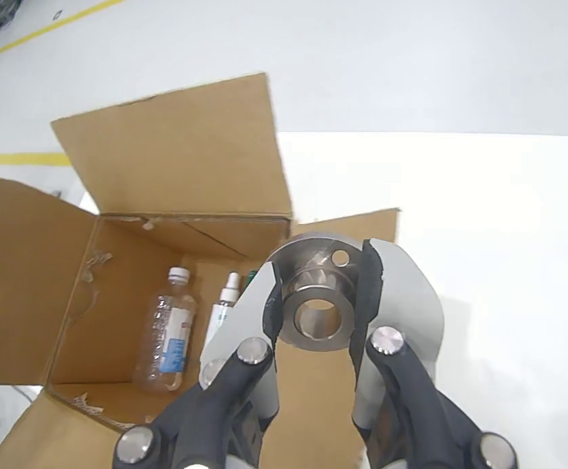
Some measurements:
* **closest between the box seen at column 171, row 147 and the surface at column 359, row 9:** box seen at column 171, row 147
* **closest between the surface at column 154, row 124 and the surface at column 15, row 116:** surface at column 154, row 124
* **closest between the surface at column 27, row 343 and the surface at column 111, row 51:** surface at column 27, row 343
